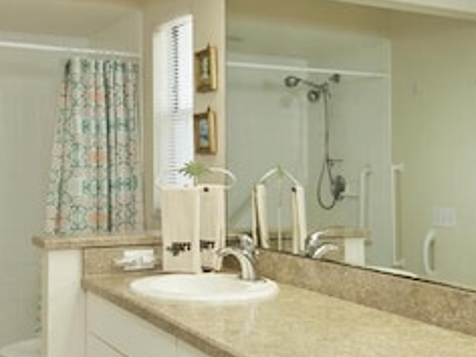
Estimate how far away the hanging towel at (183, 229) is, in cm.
247.1
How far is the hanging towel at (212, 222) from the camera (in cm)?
254.9
